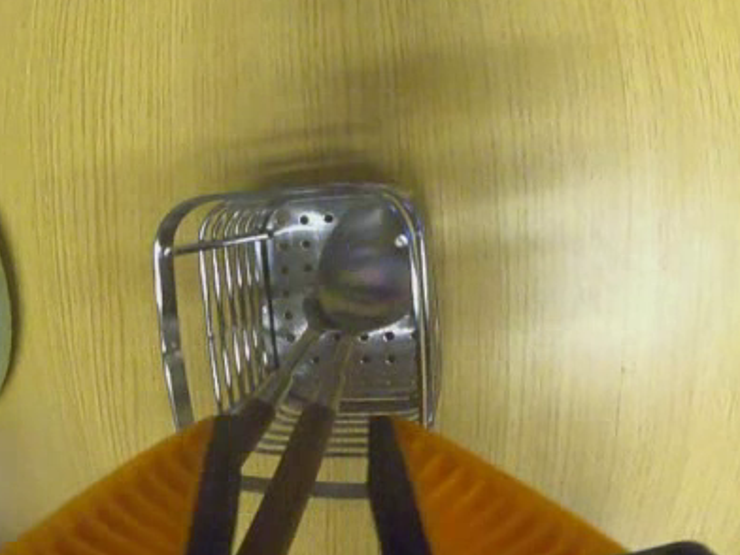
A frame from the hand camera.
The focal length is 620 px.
From the camera's viewpoint, the farther of point (176, 450) and point (497, 235) is point (497, 235).
The actual distance between point (229, 104) and the round wooden table @ (593, 51) is close to 0.163 m.
Measured from the camera, the round wooden table @ (593, 51) is 0.230 m away.
